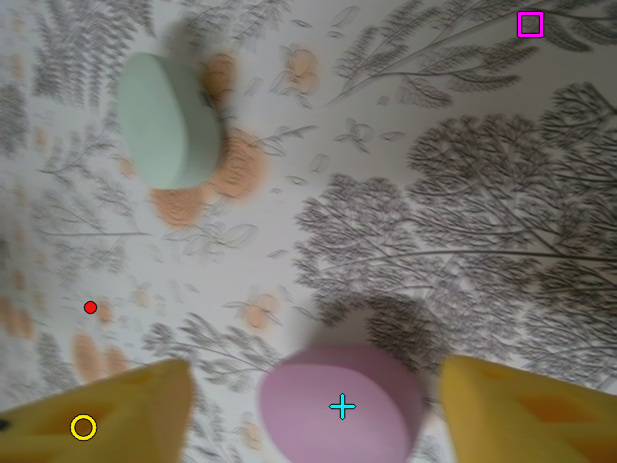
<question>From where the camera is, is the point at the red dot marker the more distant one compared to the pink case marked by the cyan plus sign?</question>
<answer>yes</answer>
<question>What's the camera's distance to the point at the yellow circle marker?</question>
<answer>0.070m</answer>
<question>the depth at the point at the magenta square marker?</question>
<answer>0.100m</answer>
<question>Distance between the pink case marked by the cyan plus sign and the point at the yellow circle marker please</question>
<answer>0.073m</answer>
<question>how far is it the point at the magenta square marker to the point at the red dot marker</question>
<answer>0.285m</answer>
